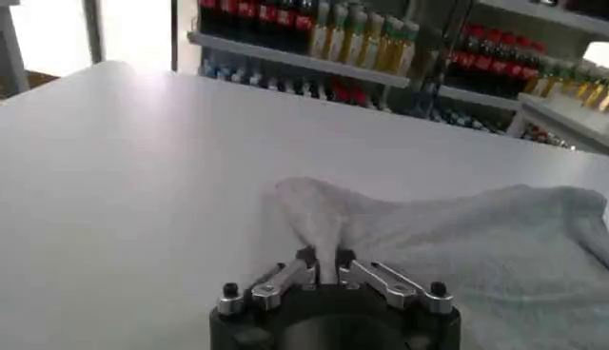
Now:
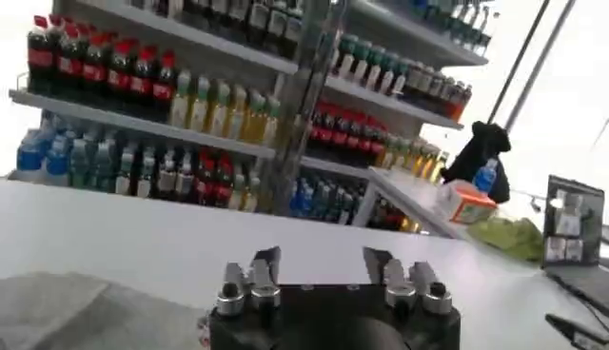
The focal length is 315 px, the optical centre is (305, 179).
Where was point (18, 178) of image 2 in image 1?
hidden
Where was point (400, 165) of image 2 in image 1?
[558, 93]
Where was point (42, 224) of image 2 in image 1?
[277, 113]
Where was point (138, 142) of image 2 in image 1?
[280, 77]
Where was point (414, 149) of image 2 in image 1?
[578, 74]
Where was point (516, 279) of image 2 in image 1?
out of view
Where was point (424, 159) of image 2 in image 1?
[592, 85]
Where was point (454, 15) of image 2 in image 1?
out of view
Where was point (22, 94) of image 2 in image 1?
[195, 35]
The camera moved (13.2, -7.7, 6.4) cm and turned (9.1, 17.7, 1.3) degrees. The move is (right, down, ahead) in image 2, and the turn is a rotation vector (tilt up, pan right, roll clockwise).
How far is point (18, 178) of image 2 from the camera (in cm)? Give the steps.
Match in image 1: hidden, so can't triangulate
Depth by eye ≈ 108.9 cm
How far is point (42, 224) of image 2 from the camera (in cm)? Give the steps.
Match in image 1: (277, 113)
Lens distortion: small
Without the rotation = (277, 113) rotated by (-9.1, -17.7, -1.3) degrees = (173, 163)
Disparity in x = 173 - 42 = 131 px
Pixels from centre = 173 - 305 = -132 px
Depth = (focal length × move right - pixels from centre × move ahead) / disparity = (315 × 13.2 - (-132) × 6.4) / 131 = (4158 - (-844.8)) / 131 = 5002.8 / 131 = 38.2 cm
